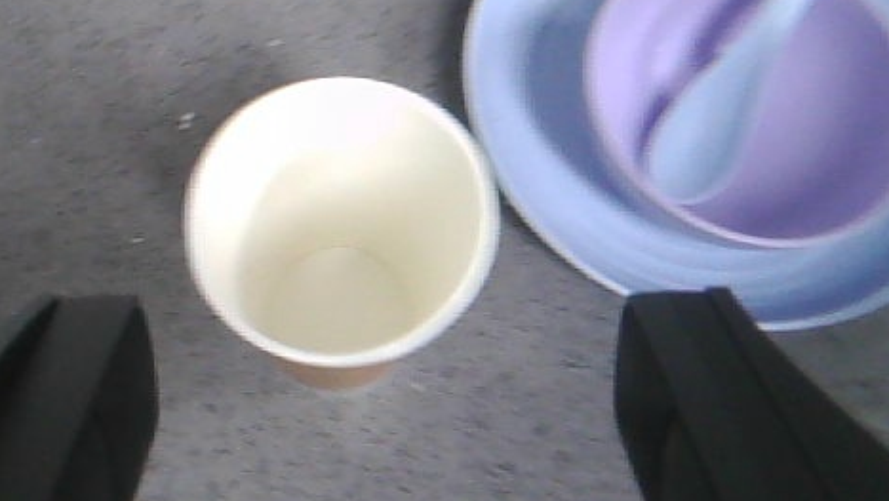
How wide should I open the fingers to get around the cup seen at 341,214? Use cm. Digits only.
9.2

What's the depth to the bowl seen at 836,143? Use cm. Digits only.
39.9

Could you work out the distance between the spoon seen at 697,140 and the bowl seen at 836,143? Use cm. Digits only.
5.6

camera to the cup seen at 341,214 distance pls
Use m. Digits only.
0.361

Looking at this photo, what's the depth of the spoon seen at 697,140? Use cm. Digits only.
41.1

